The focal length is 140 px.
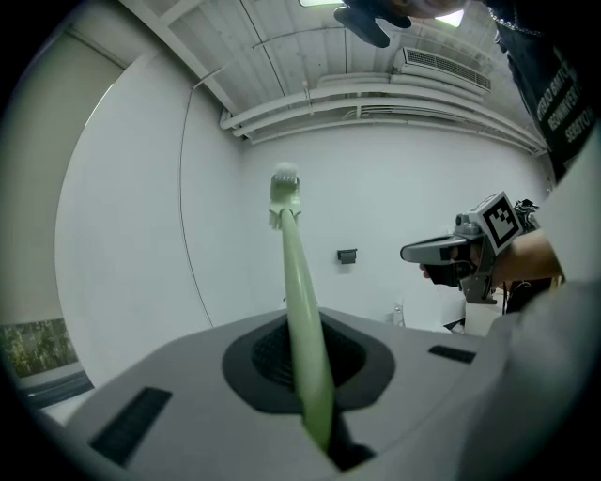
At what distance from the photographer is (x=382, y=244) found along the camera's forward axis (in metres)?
1.304

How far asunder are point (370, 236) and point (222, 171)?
5.384ft

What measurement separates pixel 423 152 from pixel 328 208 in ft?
4.585

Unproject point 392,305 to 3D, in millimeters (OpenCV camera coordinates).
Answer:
(944, 690, 1244)

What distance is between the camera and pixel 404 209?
1.271m

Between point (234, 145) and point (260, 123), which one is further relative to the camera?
point (234, 145)

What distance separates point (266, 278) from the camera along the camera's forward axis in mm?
1501

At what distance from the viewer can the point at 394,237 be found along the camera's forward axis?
1.282 metres

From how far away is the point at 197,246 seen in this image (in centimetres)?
92.0

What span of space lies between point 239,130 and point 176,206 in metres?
1.195

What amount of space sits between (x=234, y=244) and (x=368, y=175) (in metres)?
1.586

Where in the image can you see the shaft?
(299, 292)

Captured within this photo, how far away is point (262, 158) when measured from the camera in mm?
1593

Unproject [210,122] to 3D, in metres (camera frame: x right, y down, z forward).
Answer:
(-0.922, -1.185, 1.046)

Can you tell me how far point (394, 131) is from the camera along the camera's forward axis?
1302 mm

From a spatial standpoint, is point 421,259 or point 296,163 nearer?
point 421,259

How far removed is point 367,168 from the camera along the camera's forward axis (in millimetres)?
1360

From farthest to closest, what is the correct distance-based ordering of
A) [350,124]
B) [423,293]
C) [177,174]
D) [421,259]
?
[350,124] → [423,293] → [177,174] → [421,259]
